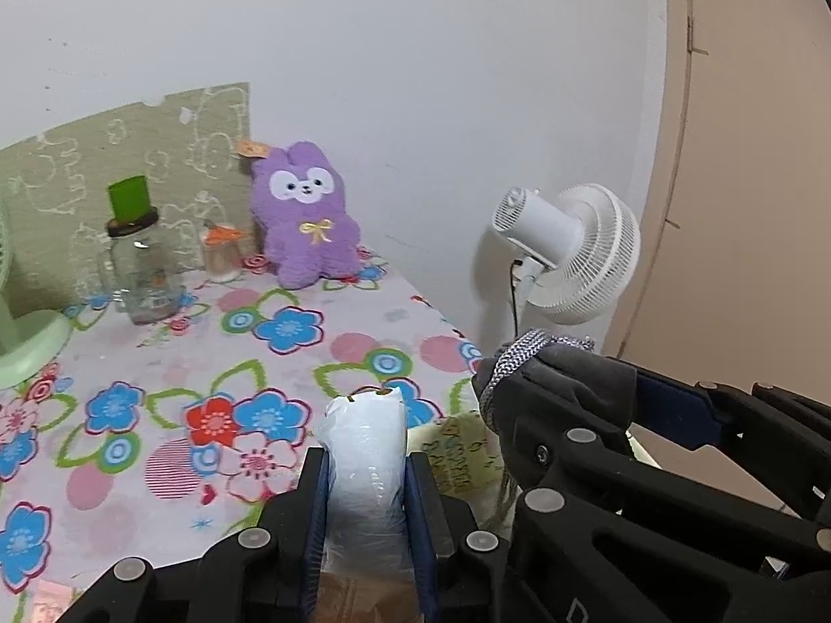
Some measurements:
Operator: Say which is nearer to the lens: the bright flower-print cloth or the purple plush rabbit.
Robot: the bright flower-print cloth
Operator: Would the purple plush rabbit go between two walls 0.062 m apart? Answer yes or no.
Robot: no
